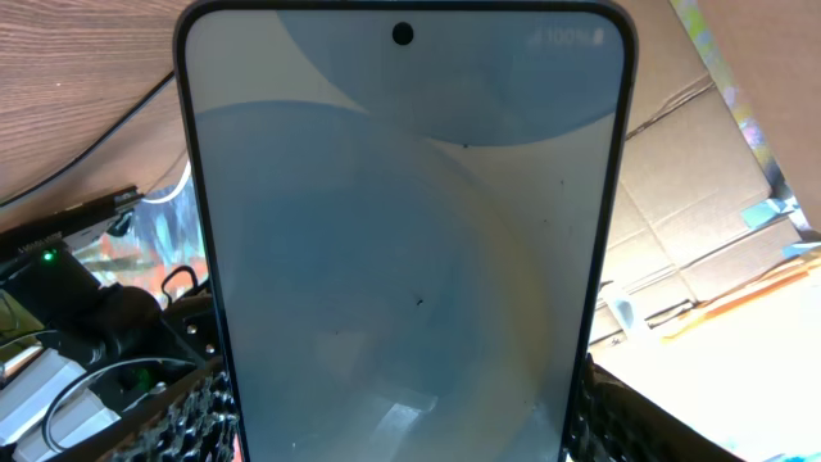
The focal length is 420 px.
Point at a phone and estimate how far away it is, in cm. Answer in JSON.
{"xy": [406, 123], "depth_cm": 7.0}
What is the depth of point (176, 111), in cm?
43.8
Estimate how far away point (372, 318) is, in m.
0.082
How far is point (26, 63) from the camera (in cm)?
23.9
